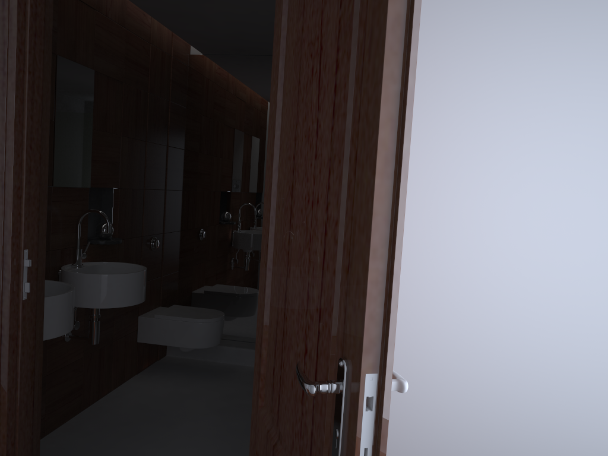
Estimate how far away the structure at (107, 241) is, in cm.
306.6
